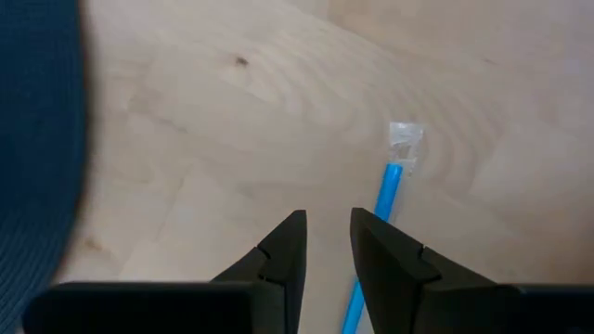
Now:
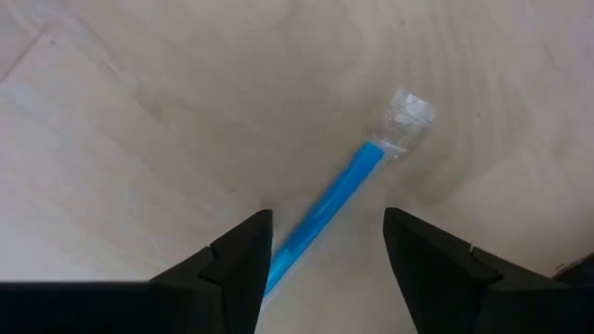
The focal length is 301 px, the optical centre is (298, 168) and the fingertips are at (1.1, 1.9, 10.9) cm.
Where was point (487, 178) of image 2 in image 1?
[494, 159]
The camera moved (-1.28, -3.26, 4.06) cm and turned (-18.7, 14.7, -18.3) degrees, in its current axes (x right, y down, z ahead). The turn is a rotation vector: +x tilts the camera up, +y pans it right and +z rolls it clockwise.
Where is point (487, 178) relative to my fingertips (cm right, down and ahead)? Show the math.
Same point in image 1: (494, 159)
Lens distortion: small
Corrected for the turn = (494, 159) rotated by (18.7, -14.7, 18.3) degrees = (411, 111)
Disparity in x = 411 − 487 = -76 px
Pixels from centre = 411 − 298 = 113 px
Depth = (focal length × move right − pixels from centre × move ahead) ÷ disparity = (301 × (-1.28) − 113 × 4.06) ÷ (-76) = (-385.28 − 458.78) ÷ (-76) = -844.06 ÷ (-76) = 11.1 cm
Right of the camera = (x − centre x) × depth ÷ focal length = (487 − 298) × 11.1 ÷ 301 = 7.0 cm
Down from the camera = (y − centre y) × depth ÷ focal length = (178 − 168) × 11.1 ÷ 301 = 0.4 cm
Offset = (right, down, depth) − fingertips = (7.0, 0.4, 11.1) − (1.1, 1.9, 10.9) = (5.9, -1.5, 0.2) cm
Would the fingertips close on that exact spot? no
